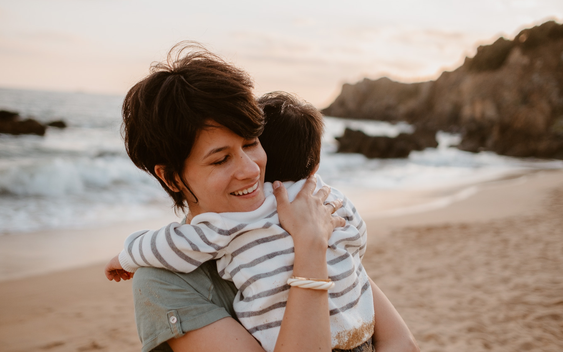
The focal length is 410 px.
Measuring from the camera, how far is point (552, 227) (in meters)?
7.77

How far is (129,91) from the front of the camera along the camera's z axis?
4.65ft

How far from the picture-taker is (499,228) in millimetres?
8066

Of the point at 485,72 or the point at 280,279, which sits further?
the point at 485,72

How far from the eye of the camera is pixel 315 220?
1.42 meters

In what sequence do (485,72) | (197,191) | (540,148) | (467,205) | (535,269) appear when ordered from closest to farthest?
(197,191) → (535,269) → (467,205) → (540,148) → (485,72)

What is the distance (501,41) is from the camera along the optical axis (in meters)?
47.6

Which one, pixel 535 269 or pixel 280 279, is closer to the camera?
pixel 280 279

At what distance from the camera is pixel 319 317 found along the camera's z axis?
1232 mm

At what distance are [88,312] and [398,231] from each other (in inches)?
220

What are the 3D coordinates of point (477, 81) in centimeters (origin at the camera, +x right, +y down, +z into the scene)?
(2193, -1060, 4663)

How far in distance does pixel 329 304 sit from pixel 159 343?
0.56 meters

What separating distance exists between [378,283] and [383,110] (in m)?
68.3

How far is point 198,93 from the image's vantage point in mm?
1286

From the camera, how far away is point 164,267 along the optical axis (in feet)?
4.27

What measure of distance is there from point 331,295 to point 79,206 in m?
8.98

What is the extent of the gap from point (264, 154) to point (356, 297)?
62cm

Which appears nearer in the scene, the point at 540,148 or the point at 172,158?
the point at 172,158

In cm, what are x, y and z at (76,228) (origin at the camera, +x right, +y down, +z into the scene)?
(-372, 95, 741)

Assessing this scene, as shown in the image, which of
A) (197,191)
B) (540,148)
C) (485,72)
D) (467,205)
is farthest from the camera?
(485,72)

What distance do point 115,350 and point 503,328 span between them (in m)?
3.87

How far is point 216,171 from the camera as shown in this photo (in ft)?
4.55

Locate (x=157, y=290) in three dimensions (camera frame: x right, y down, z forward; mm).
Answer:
(-390, 358, 1282)
